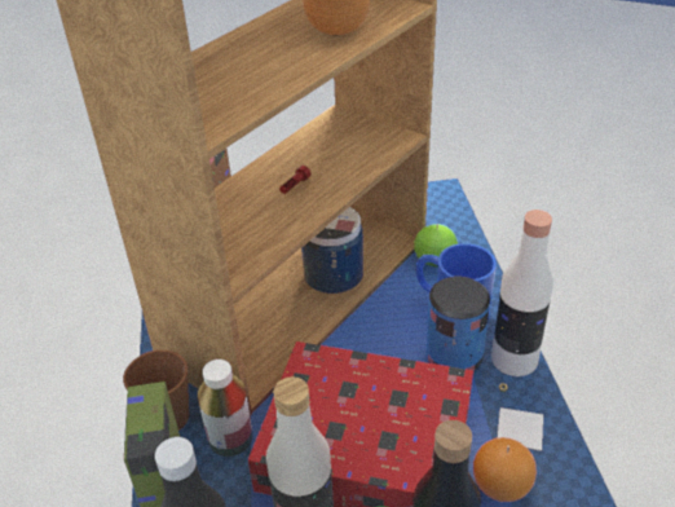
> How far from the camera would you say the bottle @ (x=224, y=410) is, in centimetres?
Close to 84.0 cm.
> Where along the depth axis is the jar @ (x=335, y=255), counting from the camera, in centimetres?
I'd say 102.9 cm.
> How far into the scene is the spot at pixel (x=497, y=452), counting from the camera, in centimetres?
81.2 cm from the camera.
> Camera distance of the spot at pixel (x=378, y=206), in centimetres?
Roughly 118.4 cm.
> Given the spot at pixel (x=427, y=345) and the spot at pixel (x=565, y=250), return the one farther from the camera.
the spot at pixel (x=565, y=250)
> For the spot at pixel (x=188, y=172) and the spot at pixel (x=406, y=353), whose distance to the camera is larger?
The spot at pixel (x=406, y=353) lies farther out.
